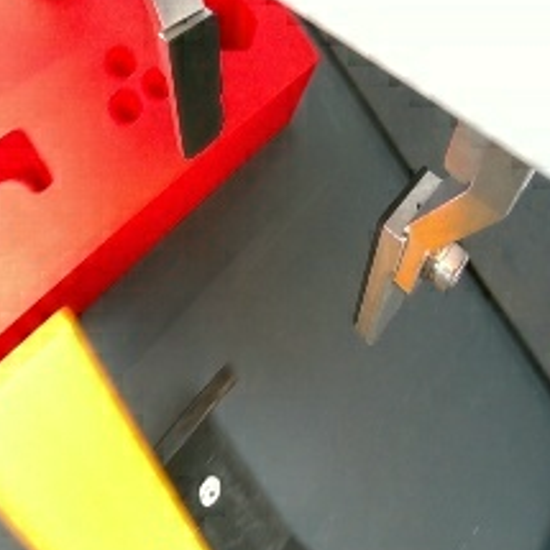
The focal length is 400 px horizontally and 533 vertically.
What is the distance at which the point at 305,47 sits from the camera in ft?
0.821

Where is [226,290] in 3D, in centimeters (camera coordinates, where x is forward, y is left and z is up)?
(24.5, 3.0, -0.7)

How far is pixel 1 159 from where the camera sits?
0.592ft

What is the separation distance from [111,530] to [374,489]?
0.168 meters

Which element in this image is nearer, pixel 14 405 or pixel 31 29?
pixel 14 405

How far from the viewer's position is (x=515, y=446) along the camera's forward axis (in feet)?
0.951

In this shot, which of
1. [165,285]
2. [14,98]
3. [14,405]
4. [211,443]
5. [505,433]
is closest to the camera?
[14,405]

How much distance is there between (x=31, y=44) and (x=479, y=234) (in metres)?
0.301

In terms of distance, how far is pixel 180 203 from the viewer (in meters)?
0.226

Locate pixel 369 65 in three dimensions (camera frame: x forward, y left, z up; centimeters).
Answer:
(31.2, -7.2, 12.1)

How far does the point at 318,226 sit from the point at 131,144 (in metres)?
0.134

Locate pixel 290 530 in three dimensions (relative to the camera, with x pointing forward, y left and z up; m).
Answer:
(0.214, -0.008, -0.105)

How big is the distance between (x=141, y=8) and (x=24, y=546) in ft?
0.697

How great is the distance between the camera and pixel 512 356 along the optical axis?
0.311 m

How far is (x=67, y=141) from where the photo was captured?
18.3 centimetres

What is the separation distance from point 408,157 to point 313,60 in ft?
0.347

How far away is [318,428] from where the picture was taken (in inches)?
9.53

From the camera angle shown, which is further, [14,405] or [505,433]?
[505,433]

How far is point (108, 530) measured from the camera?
0.418ft

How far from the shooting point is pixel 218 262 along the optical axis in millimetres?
248

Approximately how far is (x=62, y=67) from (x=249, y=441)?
0.176m

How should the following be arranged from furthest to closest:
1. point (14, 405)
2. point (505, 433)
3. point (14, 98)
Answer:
point (505, 433) → point (14, 98) → point (14, 405)

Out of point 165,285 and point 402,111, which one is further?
point 402,111
